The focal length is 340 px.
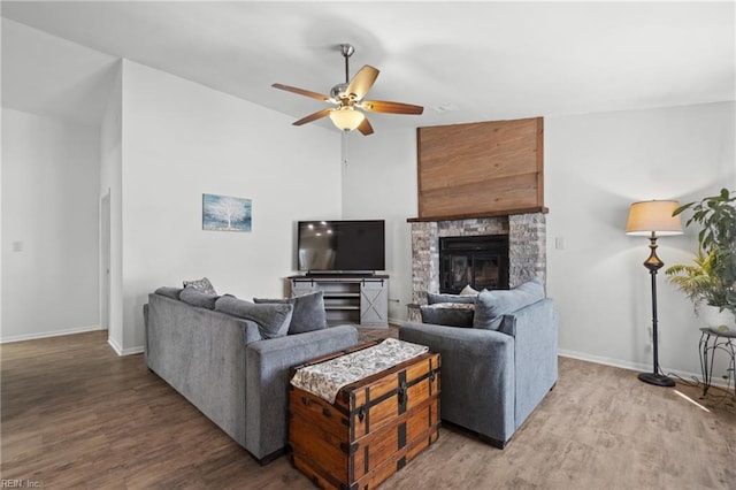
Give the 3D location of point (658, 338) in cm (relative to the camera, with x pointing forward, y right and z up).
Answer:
(340, 288, -93)

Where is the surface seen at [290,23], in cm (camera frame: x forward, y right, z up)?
(275, -62, 177)

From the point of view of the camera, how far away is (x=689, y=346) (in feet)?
10.7

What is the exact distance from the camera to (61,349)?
4074 mm

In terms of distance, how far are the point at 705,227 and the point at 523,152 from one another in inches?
74.7

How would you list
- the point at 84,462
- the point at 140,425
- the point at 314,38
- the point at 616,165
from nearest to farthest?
the point at 84,462, the point at 140,425, the point at 314,38, the point at 616,165

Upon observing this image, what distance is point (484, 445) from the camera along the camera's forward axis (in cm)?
205

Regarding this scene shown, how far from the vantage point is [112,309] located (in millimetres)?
4215

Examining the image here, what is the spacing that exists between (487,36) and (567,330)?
3.17 meters

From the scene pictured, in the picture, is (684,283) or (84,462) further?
(684,283)

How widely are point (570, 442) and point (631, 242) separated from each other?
2.41m

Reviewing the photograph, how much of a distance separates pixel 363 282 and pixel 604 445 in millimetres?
3355

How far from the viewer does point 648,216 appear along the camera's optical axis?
3082 millimetres

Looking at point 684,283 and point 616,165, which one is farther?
point 616,165

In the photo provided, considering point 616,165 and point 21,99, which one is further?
point 21,99

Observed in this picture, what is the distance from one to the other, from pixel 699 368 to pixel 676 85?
8.56 feet

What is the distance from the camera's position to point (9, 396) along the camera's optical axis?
2729mm

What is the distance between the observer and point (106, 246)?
5.05m

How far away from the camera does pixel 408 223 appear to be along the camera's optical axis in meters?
5.17

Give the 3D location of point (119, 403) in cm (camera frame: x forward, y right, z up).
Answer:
(261, -189, -120)

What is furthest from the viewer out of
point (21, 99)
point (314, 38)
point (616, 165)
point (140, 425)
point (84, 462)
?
point (21, 99)

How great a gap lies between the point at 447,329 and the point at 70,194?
224 inches

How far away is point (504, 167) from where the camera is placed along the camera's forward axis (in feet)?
14.4
